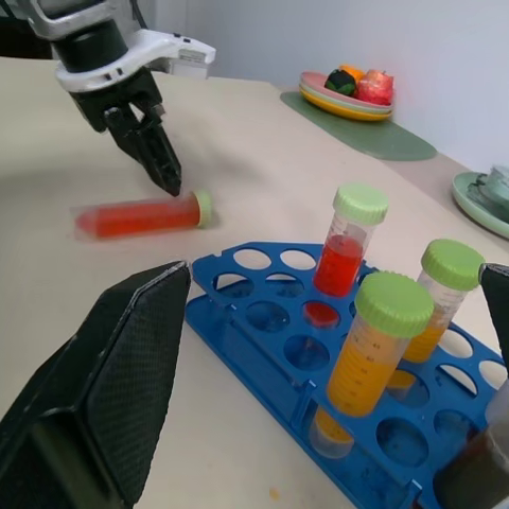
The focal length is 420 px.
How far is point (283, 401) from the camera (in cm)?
24.8
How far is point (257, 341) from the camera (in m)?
0.25
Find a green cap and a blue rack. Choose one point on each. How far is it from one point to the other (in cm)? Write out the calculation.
Green cap: pixel (391, 301), depth ≈ 18.2 cm
Blue rack: pixel (250, 320), depth ≈ 26.7 cm
Difference in the image plane ≈ 7.4 cm
Depth difference = 26.7 - 18.2 = 8.5 cm
Straight-line distance = √(difference in the image plane² + depth difference²) = √(7.4² + 8.5²) = 11.3 cm
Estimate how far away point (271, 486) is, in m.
0.23
